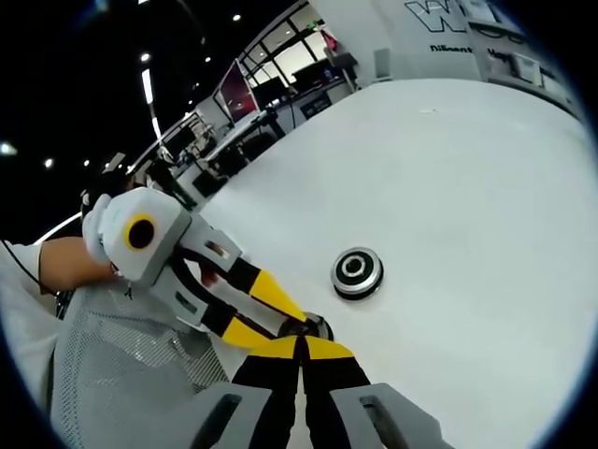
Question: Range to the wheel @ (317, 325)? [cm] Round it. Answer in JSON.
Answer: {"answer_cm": 14}

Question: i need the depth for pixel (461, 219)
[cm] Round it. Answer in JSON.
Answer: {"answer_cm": 14}

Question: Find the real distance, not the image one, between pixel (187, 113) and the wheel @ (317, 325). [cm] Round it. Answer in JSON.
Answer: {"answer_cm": 571}

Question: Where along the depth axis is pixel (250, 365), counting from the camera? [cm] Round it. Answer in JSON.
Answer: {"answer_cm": 7}

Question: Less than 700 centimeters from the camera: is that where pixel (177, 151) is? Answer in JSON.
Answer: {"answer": true}

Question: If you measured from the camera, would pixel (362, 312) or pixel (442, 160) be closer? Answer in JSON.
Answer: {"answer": "pixel (362, 312)"}

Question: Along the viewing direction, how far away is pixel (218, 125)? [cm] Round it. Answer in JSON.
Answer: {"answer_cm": 421}

